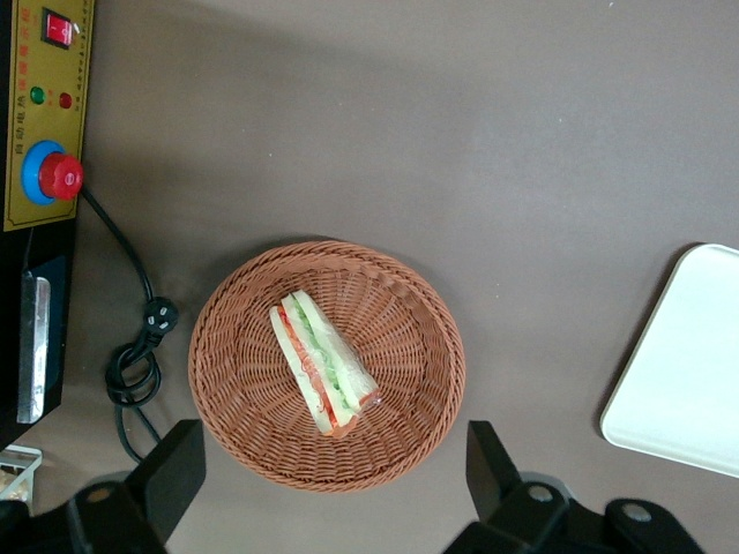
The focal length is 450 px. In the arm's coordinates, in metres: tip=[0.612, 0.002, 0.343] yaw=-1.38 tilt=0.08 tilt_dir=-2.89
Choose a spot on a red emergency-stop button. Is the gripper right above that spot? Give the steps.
Red emergency-stop button: pixel (58, 176)
Where the gripper would land: (357, 264)
Error right in the picture: about -0.261 m
Error up in the picture: about 0.091 m
Picture right, in the arm's axes = (cos(yaw), sin(yaw)) = (cos(-1.38), sin(-1.38)) = (0.190, -0.982)
Picture up, in the arm's axes = (-sin(yaw), cos(yaw)) = (0.982, 0.190)
Move = error right * picture right + error up * picture up = -0.261 * (0.190, -0.982) + 0.091 * (0.982, 0.190) = (0.040, 0.274) m
Target = tip + move = (0.612, 0.002) + (0.040, 0.274) = (0.652, 0.276) m
Distance to move = sqrt(0.040^2 + 0.274^2) = 0.277 m
Lined up (within 0.02 m)? 0.277 >= 0.02, so no
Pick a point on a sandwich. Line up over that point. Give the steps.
Sandwich: pixel (321, 361)
Where the gripper would land: (357, 264)
Error right in the picture: about -0.035 m
Error up in the picture: about -0.087 m
Picture right, in the arm's axes = (cos(yaw), sin(yaw)) = (cos(-1.38), sin(-1.38)) = (0.190, -0.982)
Picture up, in the arm's axes = (-sin(yaw), cos(yaw)) = (0.982, 0.190)
Move = error right * picture right + error up * picture up = -0.035 * (0.190, -0.982) + (-0.087) * (0.982, 0.190) = (-0.092, 0.018) m
Target = tip + move = (0.612, 0.002) + (-0.092, 0.018) = (0.520, 0.020) m
Distance to move = sqrt((-0.092)^2 + 0.018^2) = 0.094 m
Lined up before moving (within 0.02 m)? 0.094 >= 0.02, so no
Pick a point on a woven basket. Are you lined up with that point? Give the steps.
Woven basket: pixel (404, 451)
Where the gripper would land: (357, 264)
Error right in the picture: about 0.050 m
Error up in the picture: about -0.221 m
Picture right, in the arm's axes = (cos(yaw), sin(yaw)) = (cos(-1.38), sin(-1.38)) = (0.190, -0.982)
Picture up, in the arm's axes = (-sin(yaw), cos(yaw)) = (0.982, 0.190)
Move = error right * picture right + error up * picture up = 0.050 * (0.190, -0.982) + (-0.221) * (0.982, 0.190) = (-0.208, -0.091) m
Target = tip + move = (0.612, 0.002) + (-0.208, -0.091) = (0.404, -0.089) m
Distance to move = sqrt((-0.208)^2 + (-0.091)^2) = 0.227 m
Lined up (within 0.02 m)? 0.227 >= 0.02, so no
